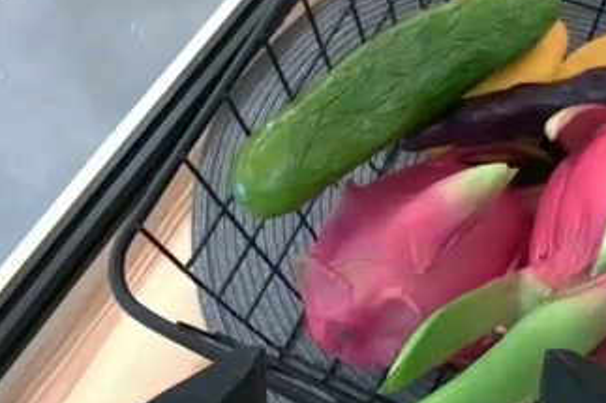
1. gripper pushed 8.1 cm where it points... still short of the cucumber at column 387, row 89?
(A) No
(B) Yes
B
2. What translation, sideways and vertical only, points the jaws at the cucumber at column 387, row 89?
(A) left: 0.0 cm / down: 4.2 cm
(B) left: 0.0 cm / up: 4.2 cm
B
